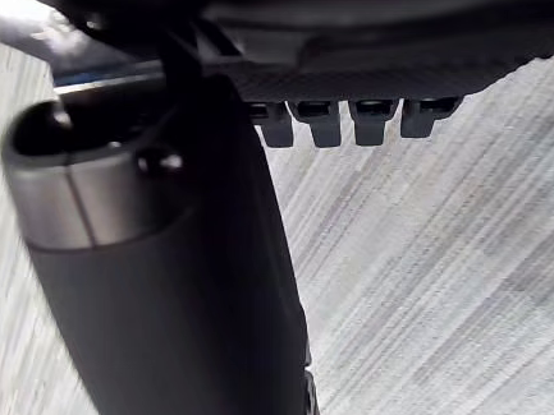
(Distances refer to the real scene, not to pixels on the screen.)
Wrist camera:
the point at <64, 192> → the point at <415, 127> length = 0.09m
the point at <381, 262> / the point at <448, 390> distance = 0.22m
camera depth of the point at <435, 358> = 0.59m
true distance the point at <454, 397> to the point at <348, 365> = 0.19m
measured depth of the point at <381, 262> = 0.64m
